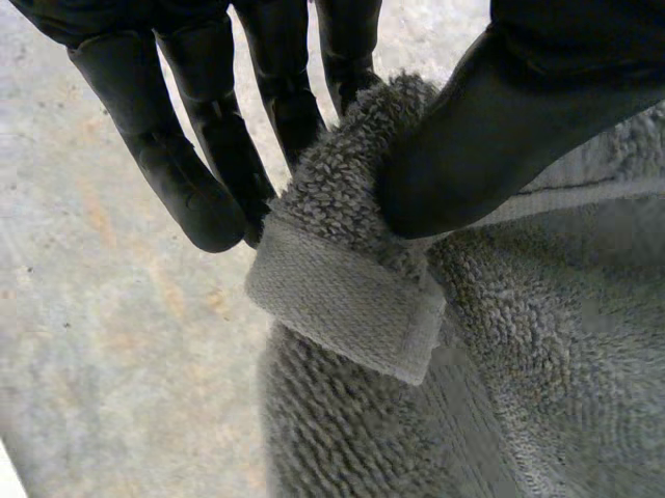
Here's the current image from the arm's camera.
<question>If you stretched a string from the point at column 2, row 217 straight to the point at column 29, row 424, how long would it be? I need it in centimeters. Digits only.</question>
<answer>28.6</answer>
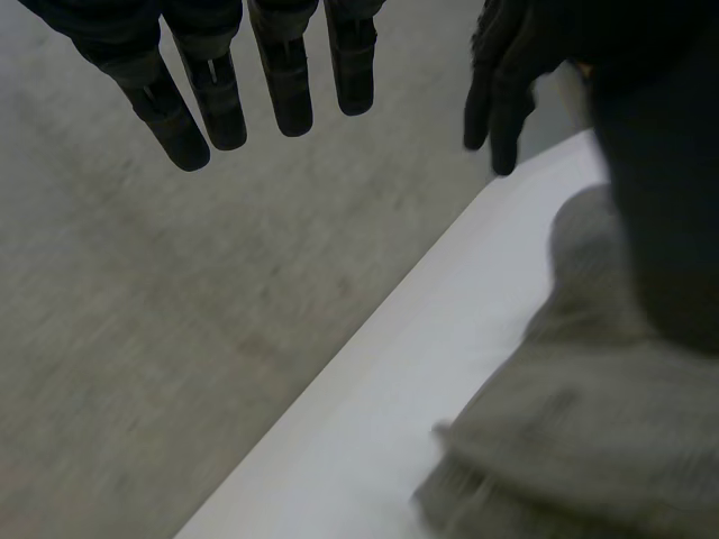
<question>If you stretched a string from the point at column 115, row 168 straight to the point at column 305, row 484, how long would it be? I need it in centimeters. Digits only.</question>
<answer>50.4</answer>
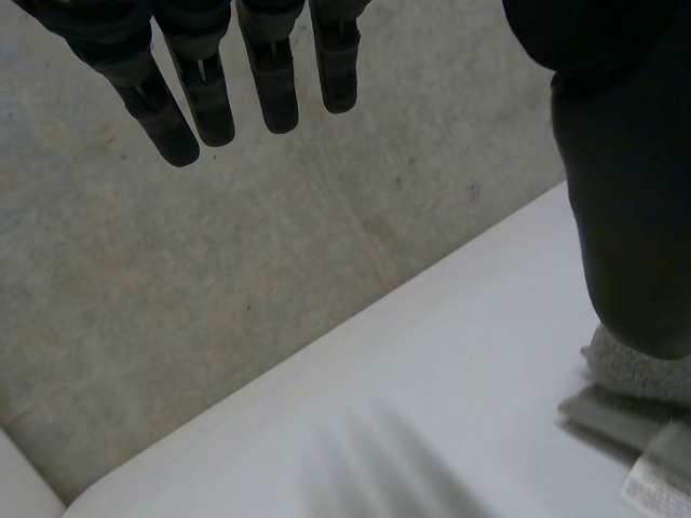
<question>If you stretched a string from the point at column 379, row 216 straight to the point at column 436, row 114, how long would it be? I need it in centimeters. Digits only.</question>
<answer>19.7</answer>
